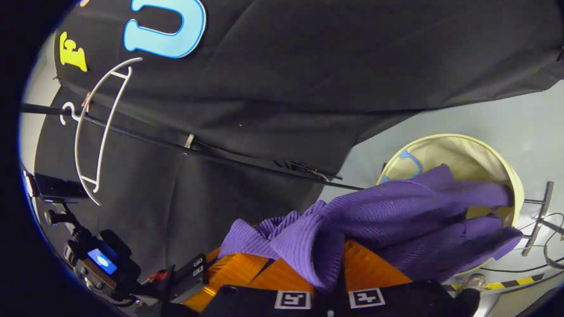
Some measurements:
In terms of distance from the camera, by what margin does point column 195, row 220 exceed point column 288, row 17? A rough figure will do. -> 809 millimeters
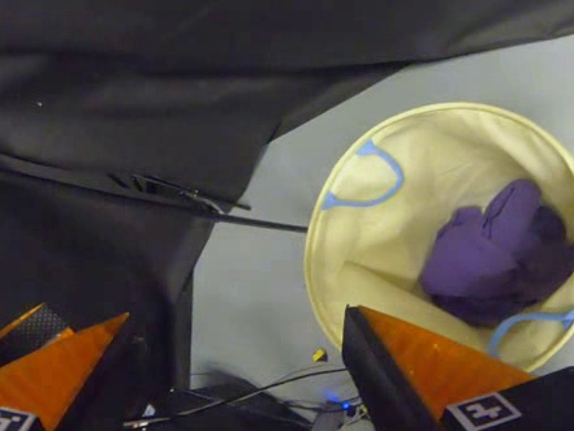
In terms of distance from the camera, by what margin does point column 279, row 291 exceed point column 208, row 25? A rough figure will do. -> 481 millimeters
